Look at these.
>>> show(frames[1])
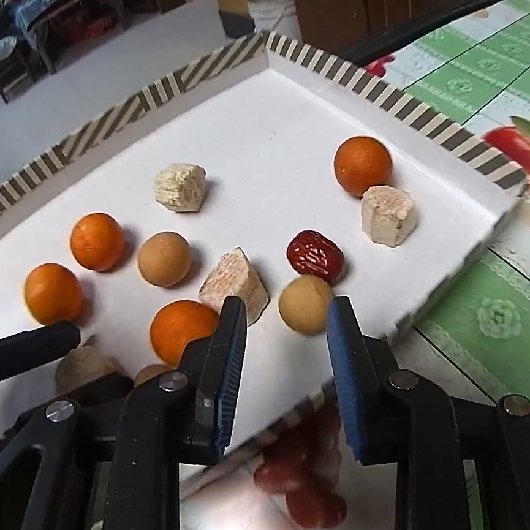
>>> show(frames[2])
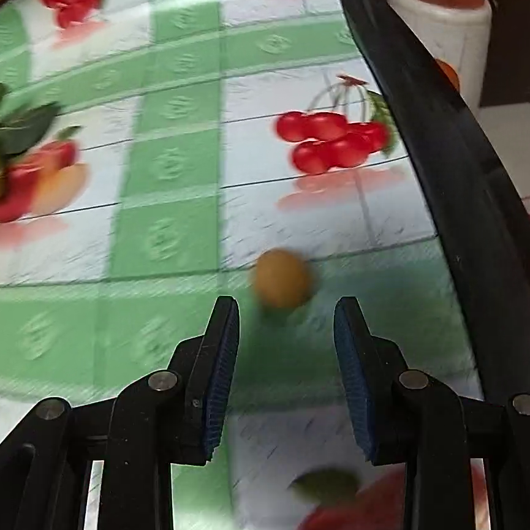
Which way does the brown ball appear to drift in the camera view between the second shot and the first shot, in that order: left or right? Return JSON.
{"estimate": "left"}
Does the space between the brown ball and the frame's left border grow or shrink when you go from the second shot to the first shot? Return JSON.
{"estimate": "shrink"}
